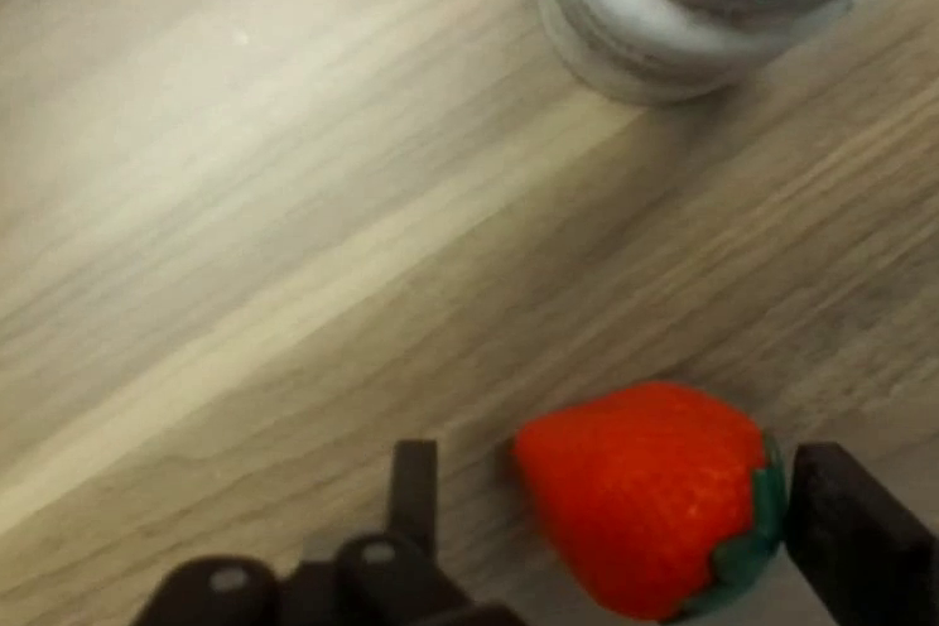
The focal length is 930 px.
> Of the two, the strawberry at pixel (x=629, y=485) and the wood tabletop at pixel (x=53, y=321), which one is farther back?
The wood tabletop
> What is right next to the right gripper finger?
The red strawberry
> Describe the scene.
A red toy-like strawberry with green leaves lies on a wood-grain surface between the dark fingers of a gripper. At the top edge, part of a round, clear or whitish object is visible. Light reflects off the surface on the upper left.
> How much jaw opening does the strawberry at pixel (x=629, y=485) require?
4.3 centimeters
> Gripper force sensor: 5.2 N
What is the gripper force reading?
5.2 N
